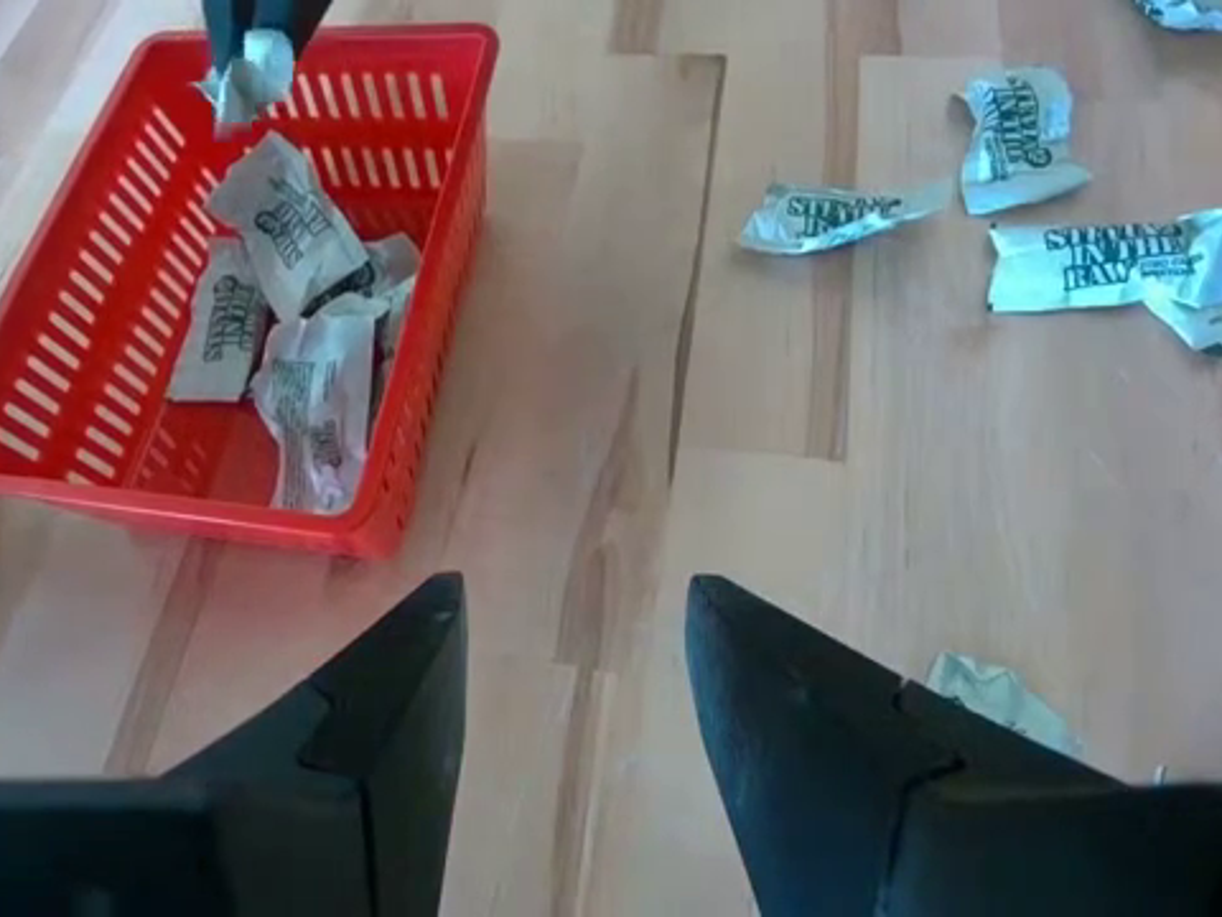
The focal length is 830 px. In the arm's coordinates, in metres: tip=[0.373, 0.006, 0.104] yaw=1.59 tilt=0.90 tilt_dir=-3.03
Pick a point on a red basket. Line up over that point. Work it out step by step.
Red basket: at (57, 431)
Where the gripper would land: (599, 763)
Gap right in the image: about -0.138 m
Gap up in the image: about 0.083 m
Image right, in the arm's axes = (cos(yaw), sin(yaw)) = (cos(1.59), sin(1.59)) = (-0.019, 1.000)
Image up, in the arm's axes = (-sin(yaw), cos(yaw)) = (-1.000, -0.019)
Move = gap right * image right + gap up * image up = -0.138 * (-0.019, 1.000) + 0.083 * (-1.000, -0.019) = (-0.080, -0.140) m
Target = tip + move = (0.373, 0.006) + (-0.080, -0.140) = (0.293, -0.134) m
Distance to move = sqrt((-0.080)^2 + (-0.140)^2) = 0.161 m
Already lined up (within 0.02 m)? 0.161 >= 0.02, so no
